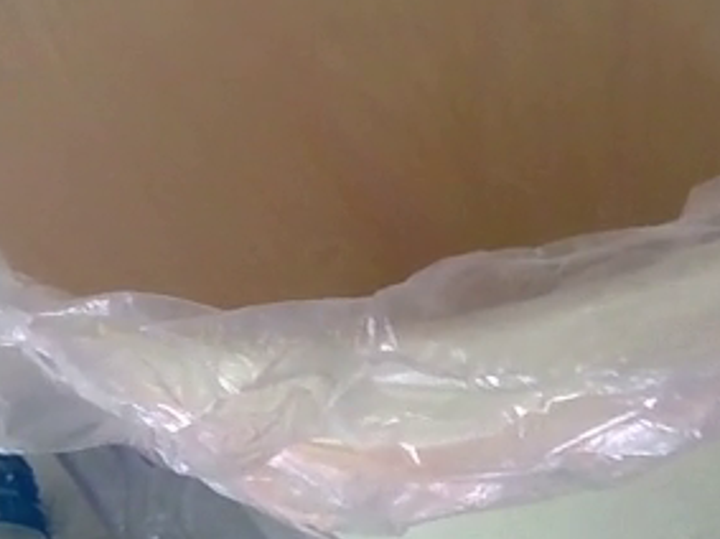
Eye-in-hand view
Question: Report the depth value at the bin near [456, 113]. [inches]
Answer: Around 16.6 in.

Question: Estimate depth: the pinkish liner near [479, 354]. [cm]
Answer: 12.8 cm.

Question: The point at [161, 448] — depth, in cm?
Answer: 14.2 cm, roughly.

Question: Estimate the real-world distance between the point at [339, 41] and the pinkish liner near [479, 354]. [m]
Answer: I'd say 0.267 m.

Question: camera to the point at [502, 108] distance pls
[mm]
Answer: 426 mm, roughly.

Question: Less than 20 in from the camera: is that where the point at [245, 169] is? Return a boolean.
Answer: true

